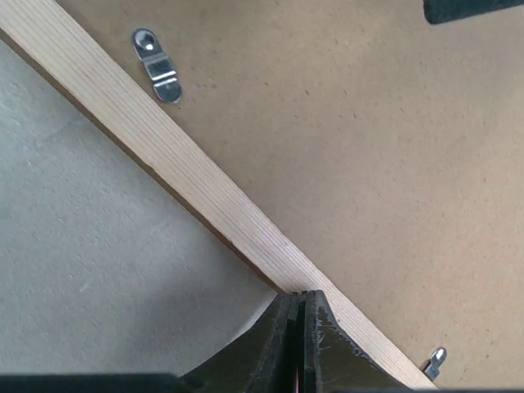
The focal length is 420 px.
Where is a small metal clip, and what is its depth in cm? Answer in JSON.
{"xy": [158, 65], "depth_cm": 13.1}
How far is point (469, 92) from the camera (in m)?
0.19
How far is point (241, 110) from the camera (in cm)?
14.5
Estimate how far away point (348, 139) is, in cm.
16.5
